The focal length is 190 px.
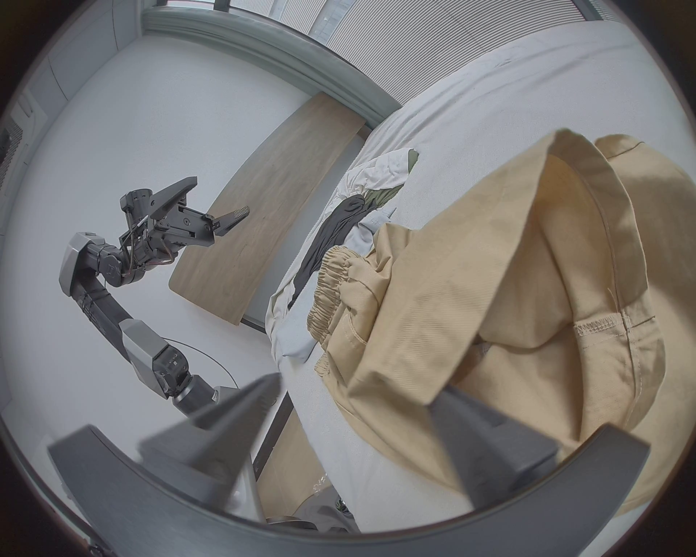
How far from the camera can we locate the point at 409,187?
343mm

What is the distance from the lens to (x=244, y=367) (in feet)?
2.932

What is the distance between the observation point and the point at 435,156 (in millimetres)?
323

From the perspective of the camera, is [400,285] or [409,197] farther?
[409,197]

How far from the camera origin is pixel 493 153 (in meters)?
0.198

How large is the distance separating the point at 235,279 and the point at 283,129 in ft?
2.836

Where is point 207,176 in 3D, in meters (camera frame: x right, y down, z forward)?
(-0.721, -0.531, 0.751)

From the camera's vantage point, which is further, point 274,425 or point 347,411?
point 274,425

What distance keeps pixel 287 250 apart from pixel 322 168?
0.504m

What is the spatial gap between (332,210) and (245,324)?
66.4 centimetres

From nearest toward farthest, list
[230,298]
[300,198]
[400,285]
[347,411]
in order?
[400,285], [347,411], [230,298], [300,198]

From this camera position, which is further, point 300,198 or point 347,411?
point 300,198

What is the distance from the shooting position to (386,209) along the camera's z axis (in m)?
0.368

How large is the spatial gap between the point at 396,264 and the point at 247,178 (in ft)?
3.224

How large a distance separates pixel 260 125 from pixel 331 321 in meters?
1.268

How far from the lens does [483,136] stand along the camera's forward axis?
0.734 feet

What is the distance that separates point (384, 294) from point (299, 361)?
1.045 feet

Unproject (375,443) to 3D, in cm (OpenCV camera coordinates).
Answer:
(2.7, 15.8, 14.5)

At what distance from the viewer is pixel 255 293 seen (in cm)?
87.7

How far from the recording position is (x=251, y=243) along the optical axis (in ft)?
2.702

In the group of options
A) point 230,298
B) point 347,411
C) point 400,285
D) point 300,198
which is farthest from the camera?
point 300,198

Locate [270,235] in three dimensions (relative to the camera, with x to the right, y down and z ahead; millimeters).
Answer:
(-370, -211, 860)

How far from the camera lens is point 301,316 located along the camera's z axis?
0.405 m
